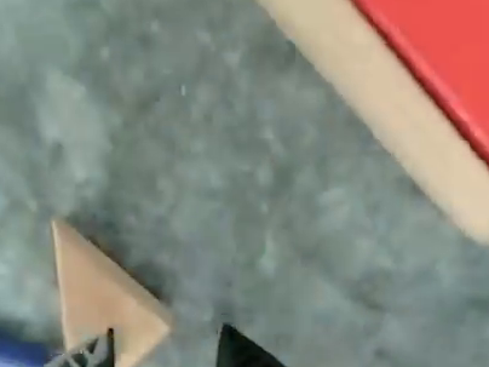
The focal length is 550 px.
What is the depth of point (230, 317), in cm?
12.6
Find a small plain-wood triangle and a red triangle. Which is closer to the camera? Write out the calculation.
Small plain-wood triangle: pixel (102, 298), depth ≈ 11.7 cm
Red triangle: pixel (458, 23), depth ≈ 9.5 cm
Depths: 9.5 < 11.7
Closer to the camera: red triangle
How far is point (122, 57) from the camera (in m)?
0.104
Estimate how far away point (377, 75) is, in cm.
9.9
